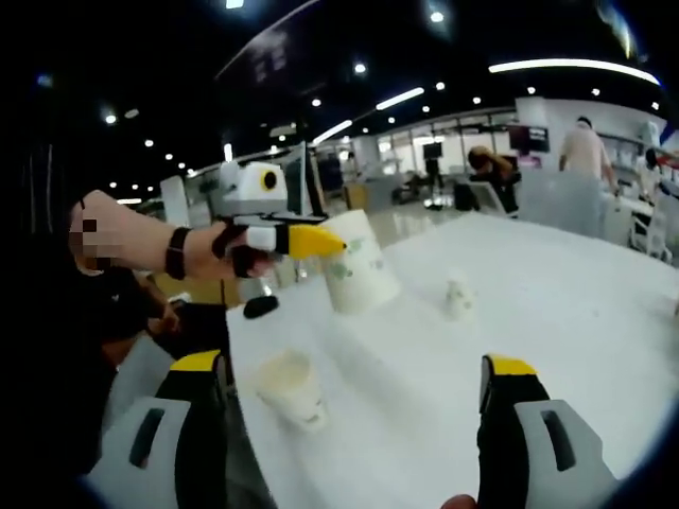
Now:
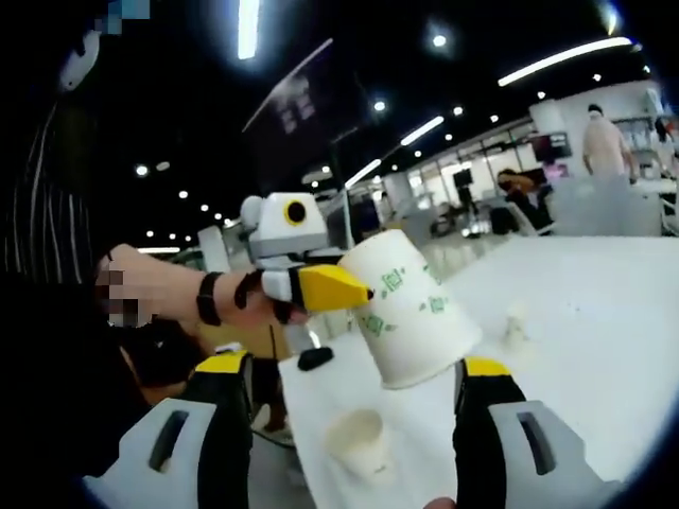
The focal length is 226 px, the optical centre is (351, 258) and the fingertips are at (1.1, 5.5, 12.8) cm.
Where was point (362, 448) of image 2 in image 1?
[288, 389]
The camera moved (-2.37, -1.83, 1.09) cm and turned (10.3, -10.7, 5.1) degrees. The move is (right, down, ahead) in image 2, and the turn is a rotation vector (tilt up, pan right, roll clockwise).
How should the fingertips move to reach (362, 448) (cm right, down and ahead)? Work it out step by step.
Match in image 1: (288, 389)
Lens distortion: too large to triangulate
Depth by eye ≈ 15.8 cm
Right of the camera ≈ 1.0 cm
Down from the camera ≈ 18.2 cm
Offset = (right, down, depth) - fingertips = (1.0, 18.2, 15.8) - (1.1, 5.5, 12.8) = (-0.1, 12.7, 3.0) cm
Between the fingers? no
